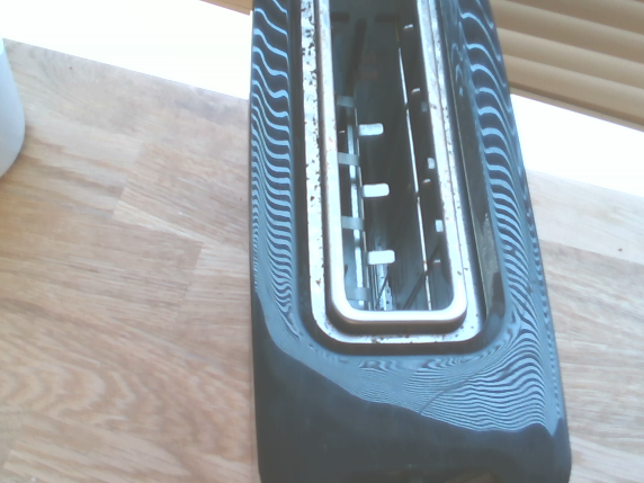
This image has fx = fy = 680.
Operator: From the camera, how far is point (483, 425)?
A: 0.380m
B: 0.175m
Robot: B
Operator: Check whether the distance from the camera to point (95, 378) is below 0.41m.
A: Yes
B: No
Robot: A
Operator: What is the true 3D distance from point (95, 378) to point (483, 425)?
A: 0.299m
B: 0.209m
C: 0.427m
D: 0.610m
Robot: B
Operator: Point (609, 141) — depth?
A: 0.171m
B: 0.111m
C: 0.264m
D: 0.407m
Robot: D
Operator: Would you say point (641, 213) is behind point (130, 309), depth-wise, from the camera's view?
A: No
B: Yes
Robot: B
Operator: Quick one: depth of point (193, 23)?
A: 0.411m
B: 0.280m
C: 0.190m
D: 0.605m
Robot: A
